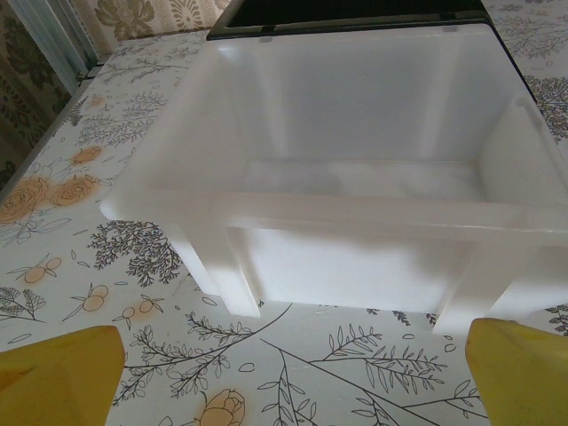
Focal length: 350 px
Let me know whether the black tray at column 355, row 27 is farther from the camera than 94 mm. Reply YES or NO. YES
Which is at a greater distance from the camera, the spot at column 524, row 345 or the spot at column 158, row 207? The spot at column 158, row 207
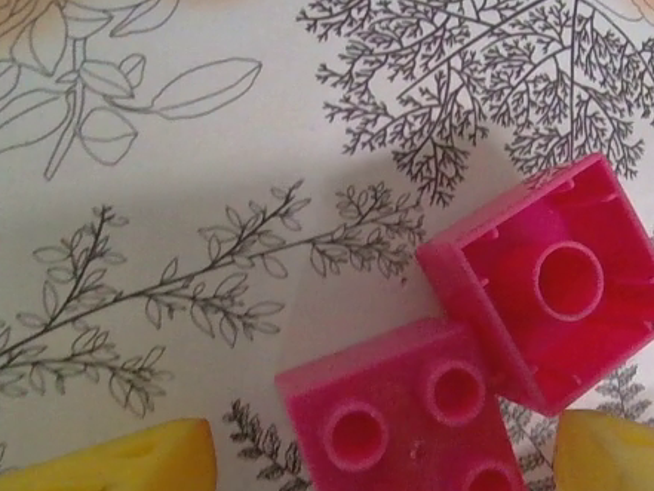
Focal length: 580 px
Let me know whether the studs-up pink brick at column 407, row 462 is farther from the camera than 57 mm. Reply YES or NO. YES
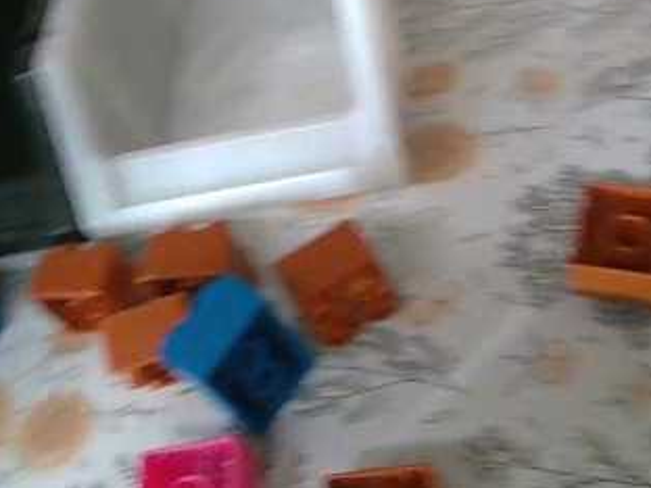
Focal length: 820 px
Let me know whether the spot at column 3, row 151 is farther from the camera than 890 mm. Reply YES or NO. NO
